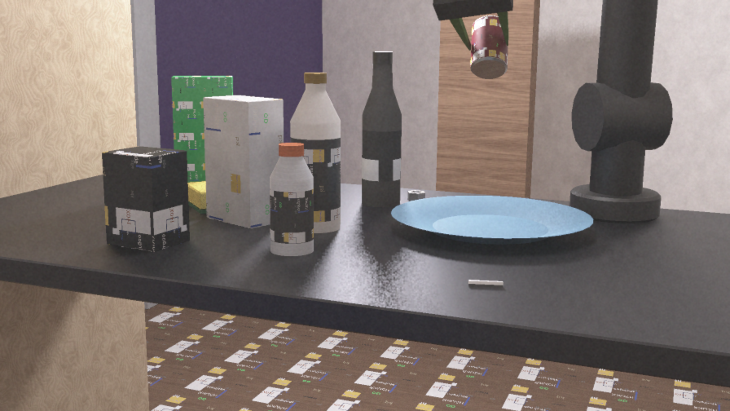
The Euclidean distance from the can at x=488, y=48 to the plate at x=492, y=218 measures 590 mm.
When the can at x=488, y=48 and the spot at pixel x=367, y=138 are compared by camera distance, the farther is the can at x=488, y=48.
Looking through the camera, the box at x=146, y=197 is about 984 mm away.
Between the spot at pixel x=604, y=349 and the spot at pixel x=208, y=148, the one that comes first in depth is the spot at pixel x=604, y=349.
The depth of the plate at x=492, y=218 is 1171 mm.
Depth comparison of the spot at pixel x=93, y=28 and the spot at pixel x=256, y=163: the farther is the spot at pixel x=93, y=28.
